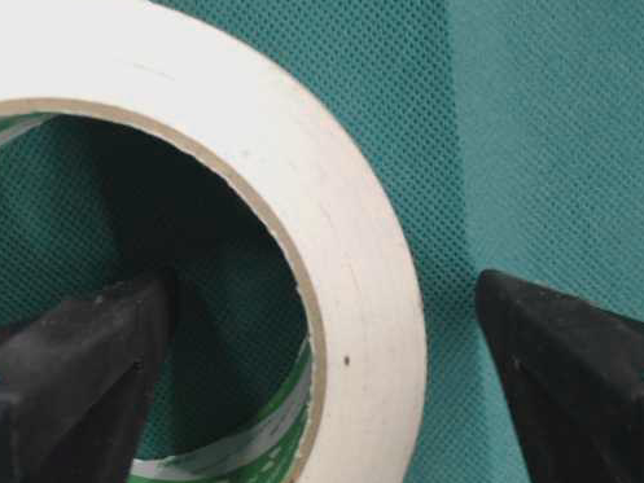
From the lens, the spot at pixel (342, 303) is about 4.8 inches away.
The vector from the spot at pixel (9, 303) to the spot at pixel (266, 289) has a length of 2.1 inches.
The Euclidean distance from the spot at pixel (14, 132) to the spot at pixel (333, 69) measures 2.5 inches.
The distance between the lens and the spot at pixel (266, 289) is 6.8 inches.
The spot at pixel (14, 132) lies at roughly 6.2 inches from the camera.
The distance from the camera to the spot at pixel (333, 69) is 6.6 inches.
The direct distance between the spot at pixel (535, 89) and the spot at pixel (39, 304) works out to 4.4 inches.
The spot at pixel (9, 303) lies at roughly 6.7 inches from the camera.
